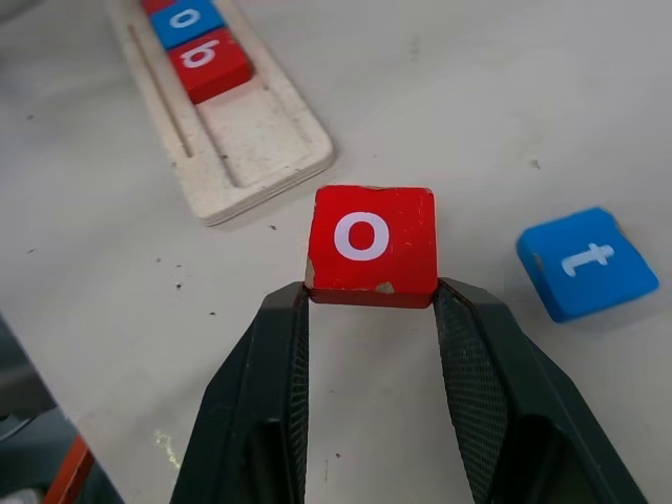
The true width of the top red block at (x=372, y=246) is 30 millimeters.
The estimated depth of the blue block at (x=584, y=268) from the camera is 132 millimeters.
